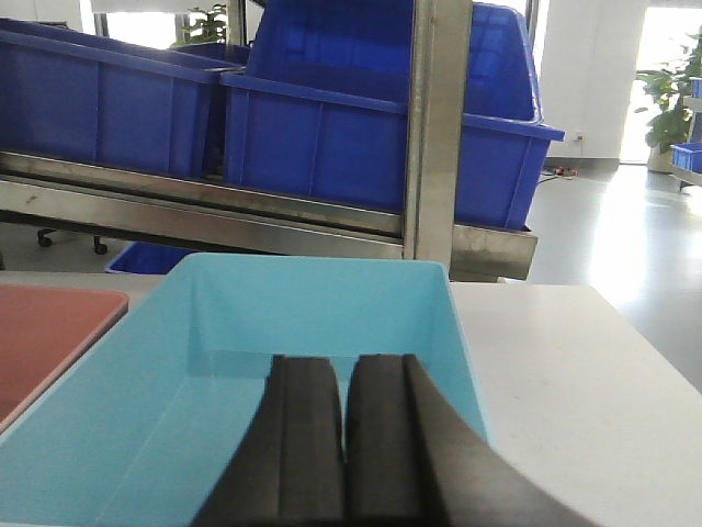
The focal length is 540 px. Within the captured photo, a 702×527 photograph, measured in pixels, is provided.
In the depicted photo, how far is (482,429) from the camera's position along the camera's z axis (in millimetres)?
282

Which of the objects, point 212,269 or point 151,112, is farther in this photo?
point 151,112

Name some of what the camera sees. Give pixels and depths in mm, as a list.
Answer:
- brushed-steel rack [218, 214]: 727 mm
- matching light aqua plastic tub [317, 307]: 499 mm
- white table [548, 362]: 530 mm

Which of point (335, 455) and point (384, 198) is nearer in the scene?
point (335, 455)

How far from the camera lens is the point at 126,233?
2.515 ft

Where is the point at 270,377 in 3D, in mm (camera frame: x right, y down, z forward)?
(-15, 25, 105)

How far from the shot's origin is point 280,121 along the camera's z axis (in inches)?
28.87

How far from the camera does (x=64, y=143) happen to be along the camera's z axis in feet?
2.427

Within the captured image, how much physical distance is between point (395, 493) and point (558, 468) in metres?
0.382

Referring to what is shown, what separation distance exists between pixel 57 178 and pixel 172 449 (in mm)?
496

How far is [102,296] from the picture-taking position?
1.337 feet

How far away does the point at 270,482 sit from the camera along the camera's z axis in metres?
0.076

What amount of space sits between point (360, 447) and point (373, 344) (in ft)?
1.388

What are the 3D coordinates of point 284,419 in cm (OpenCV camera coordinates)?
(-1.1, 2.9, 9.0)

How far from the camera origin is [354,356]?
513mm

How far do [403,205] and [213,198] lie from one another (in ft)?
0.854

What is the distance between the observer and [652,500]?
14.72 inches

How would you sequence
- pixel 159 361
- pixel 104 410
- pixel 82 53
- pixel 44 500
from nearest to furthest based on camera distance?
pixel 44 500 → pixel 104 410 → pixel 159 361 → pixel 82 53
